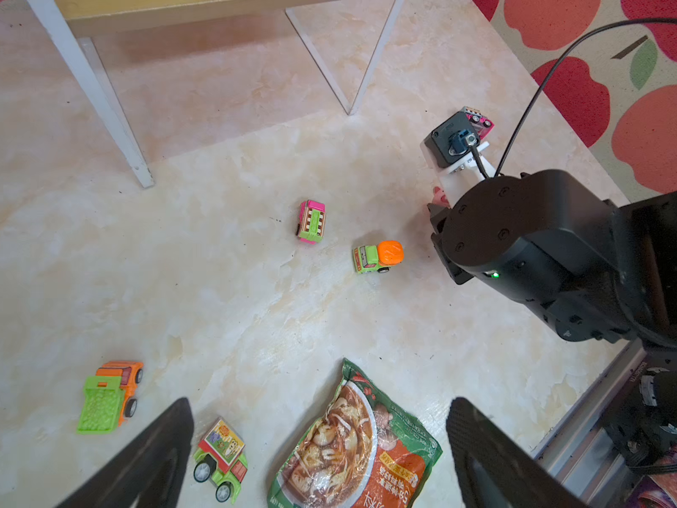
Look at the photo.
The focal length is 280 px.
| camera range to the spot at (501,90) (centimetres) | 53.5 |
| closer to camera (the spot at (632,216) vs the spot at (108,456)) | spot at (632,216) |
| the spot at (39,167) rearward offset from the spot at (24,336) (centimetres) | 4.3 |
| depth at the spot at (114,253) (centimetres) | 27.0 |
